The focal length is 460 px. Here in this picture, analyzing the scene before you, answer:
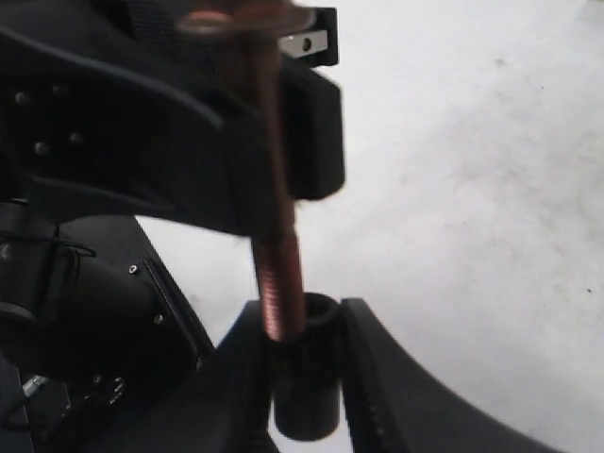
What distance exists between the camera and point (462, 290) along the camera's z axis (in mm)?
309

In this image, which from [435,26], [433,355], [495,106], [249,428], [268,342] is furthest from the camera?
[435,26]

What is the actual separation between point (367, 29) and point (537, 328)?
340mm

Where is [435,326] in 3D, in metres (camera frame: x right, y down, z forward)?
(0.088, 0.079, 0.306)

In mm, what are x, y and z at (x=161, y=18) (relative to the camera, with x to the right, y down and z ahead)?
(-32, -43, 107)

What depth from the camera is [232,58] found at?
0.074 m

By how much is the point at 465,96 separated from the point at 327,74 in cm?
15.3

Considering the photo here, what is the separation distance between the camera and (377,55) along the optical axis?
1.517 feet

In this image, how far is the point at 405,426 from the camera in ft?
0.215

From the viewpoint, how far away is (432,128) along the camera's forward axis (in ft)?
1.267

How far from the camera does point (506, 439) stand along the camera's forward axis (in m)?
0.062

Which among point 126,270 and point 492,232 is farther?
point 126,270

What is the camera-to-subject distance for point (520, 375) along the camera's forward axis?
271 mm

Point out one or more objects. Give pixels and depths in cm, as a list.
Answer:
- black sleeve [316, 330]: 10.4 cm

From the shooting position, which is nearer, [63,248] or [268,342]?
[268,342]

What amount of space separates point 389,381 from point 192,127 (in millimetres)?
54

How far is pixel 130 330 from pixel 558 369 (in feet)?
1.024

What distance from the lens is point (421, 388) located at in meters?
0.077
